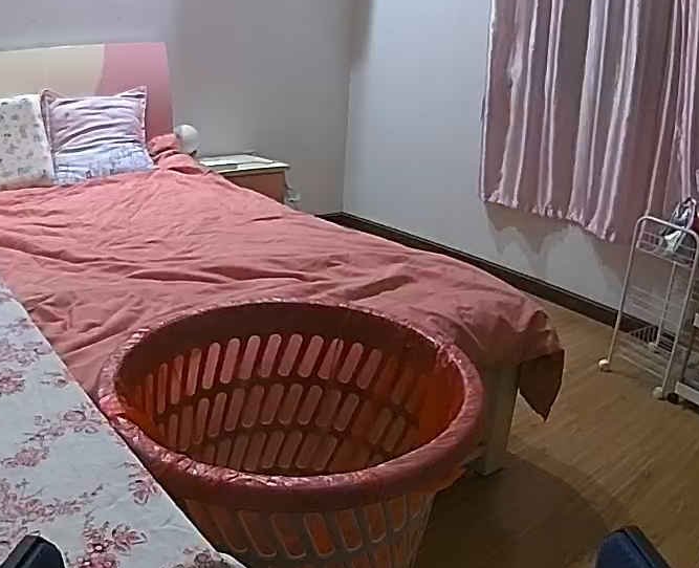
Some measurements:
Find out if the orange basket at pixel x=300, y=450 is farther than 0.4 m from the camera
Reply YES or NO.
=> YES
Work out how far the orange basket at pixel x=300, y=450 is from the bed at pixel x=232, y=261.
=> 0.90 m
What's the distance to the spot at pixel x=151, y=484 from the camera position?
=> 0.29 m
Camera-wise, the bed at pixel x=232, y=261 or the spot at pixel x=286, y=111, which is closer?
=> The bed at pixel x=232, y=261
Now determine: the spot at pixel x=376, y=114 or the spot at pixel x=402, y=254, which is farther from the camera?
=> The spot at pixel x=376, y=114
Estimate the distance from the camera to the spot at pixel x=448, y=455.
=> 0.36 m
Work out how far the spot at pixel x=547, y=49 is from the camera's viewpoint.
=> 2.39 m
